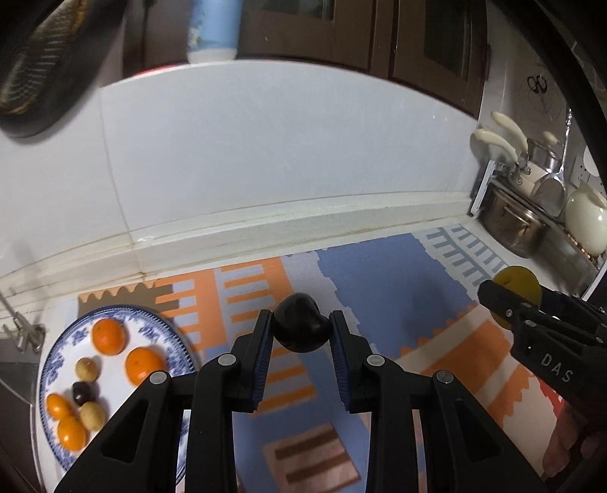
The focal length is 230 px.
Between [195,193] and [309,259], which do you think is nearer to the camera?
[195,193]

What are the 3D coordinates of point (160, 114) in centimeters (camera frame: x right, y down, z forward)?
(-14.3, -14.6, 17.3)

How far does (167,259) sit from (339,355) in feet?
0.865

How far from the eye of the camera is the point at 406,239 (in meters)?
0.363

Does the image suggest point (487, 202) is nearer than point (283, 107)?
No

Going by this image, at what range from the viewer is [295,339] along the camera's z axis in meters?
0.104

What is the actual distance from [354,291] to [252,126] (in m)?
0.224

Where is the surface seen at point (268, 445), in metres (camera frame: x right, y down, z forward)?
(-0.025, 0.146, 0.137)

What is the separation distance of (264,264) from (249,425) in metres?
0.191

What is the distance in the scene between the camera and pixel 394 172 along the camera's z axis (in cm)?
34.2

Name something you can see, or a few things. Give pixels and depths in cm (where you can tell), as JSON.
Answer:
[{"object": "plate", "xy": [63, 336]}, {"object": "dark fruit", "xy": [301, 323], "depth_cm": 10.5}, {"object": "mat", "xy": [379, 273], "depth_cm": 29.8}]

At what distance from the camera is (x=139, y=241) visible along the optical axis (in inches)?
9.77

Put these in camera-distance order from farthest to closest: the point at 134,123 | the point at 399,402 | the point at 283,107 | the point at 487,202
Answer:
the point at 487,202 → the point at 283,107 → the point at 134,123 → the point at 399,402

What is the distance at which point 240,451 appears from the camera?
0.425ft

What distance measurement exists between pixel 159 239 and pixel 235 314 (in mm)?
140

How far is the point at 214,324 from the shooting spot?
0.727 ft

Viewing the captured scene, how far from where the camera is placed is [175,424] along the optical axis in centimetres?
5.3

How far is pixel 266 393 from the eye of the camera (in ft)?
0.568
